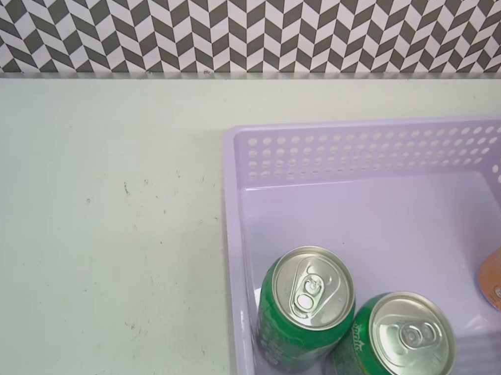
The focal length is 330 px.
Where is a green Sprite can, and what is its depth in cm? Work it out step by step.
Position in the image: (305, 305)
Opposite edges: (259, 305), (354, 314)
Span in the image = √((354 − 259)² + (314 − 305)²) = 95 px
Actual span ≈ 6.0 cm
Depth = focal length × actual span / span in the image = 330 × 6.0 / 95 = 20.8 cm
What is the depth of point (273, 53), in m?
0.498
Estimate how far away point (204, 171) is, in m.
0.404
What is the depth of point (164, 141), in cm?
41.8
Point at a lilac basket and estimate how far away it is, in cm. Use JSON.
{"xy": [408, 193], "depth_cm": 40.0}
